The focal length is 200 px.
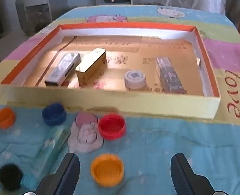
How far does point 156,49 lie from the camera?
13.82 inches

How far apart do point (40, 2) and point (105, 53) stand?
6.148 feet

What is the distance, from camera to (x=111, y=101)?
236 mm

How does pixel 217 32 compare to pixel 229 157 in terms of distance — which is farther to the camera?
pixel 217 32

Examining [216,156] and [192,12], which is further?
[192,12]

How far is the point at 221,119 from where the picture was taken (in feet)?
0.733

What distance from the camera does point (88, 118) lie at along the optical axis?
236 mm

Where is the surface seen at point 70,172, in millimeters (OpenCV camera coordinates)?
(-27, 40, 100)

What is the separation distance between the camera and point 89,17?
560 millimetres

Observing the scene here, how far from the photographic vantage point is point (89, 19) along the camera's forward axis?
544 mm

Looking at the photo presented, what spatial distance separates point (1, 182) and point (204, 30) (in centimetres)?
50.0

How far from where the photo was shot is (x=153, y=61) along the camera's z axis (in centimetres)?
32.1

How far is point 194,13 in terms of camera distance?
559mm

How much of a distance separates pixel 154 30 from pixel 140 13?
203 millimetres

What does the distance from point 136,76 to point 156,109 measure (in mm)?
67

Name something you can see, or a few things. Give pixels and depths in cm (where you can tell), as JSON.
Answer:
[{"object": "teal tube", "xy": [48, 152], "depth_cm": 19.2}, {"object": "gold box", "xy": [91, 65], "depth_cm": 29.9}, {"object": "white round lid", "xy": [134, 79], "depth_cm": 27.1}, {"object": "clear glittery case", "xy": [170, 75]}, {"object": "orange-rimmed shallow box", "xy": [110, 100], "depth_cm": 23.6}]

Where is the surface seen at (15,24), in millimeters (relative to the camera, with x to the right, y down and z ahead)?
(-1527, -1072, 2521)

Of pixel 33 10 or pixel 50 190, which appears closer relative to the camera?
pixel 50 190
